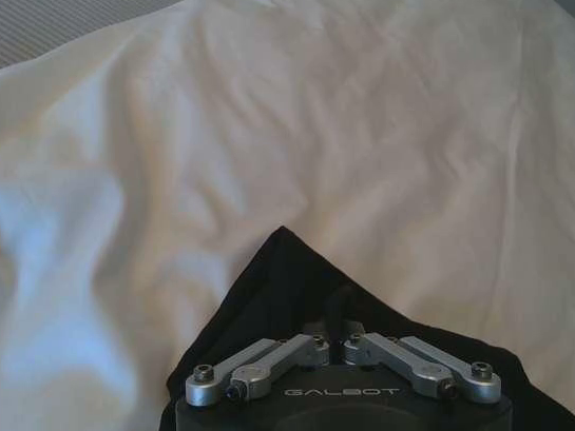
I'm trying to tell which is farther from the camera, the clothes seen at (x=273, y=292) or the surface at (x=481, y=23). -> surface at (x=481, y=23)
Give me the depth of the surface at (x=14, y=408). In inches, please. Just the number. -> 7.3
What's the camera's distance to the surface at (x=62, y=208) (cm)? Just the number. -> 22.9
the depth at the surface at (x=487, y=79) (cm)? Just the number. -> 57.2
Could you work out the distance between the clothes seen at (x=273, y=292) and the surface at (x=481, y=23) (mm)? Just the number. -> 669
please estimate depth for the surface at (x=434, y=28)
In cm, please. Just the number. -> 61.1
